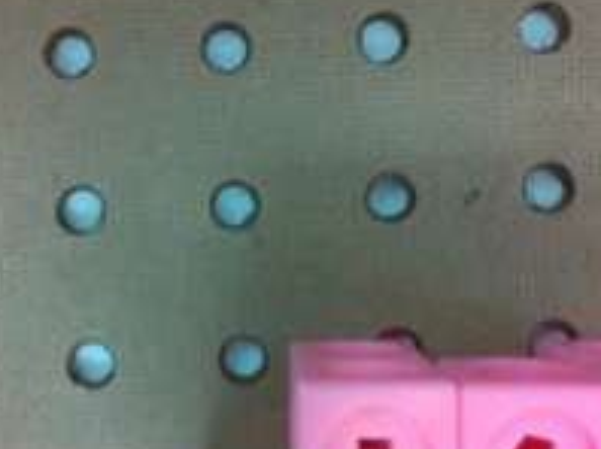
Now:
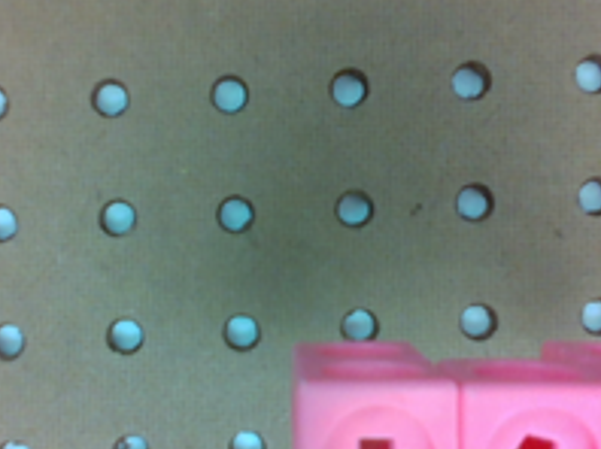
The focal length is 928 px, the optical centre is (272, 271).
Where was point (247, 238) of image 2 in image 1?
[250, 235]
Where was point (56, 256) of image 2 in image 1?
[0, 260]
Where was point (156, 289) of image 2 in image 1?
[131, 303]
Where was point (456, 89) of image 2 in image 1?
[524, 38]
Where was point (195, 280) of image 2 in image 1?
[182, 291]
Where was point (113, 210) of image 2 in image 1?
[75, 200]
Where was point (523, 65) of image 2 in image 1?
out of view
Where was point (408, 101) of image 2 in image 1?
[460, 55]
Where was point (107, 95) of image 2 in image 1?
[66, 50]
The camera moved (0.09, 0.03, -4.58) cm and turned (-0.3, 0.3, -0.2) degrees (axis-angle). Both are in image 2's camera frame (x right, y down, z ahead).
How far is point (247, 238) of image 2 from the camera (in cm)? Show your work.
Match in image 1: (250, 235)
Lens distortion: small
Corrected for the turn = (250, 235) rotated by (0.3, -0.3, 0.2) degrees = (245, 230)
Parallax in y = 230 - 238 = -8 px, too small to triangulate
Depth ≈ 19.5 cm
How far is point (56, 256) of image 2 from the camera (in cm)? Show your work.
Match in image 1: (0, 260)
Lens distortion: small
Corrected for the turn = (0, 260) rotated by (0.3, -0.3, 0.2) degrees = (-5, 254)
Parallax in x = -5 - 56 = -61 px
Pixels from centre = -5 - 272 = -277 px
Depth = (focal length · move right - pixels from centre · move ahead) / parallax = (928 · 0.09 - (-277) · (-4.58)) / (-61) = (83.52 - 1268.66) / (-61) = -1185.14 / (-61) = 19.4 cm
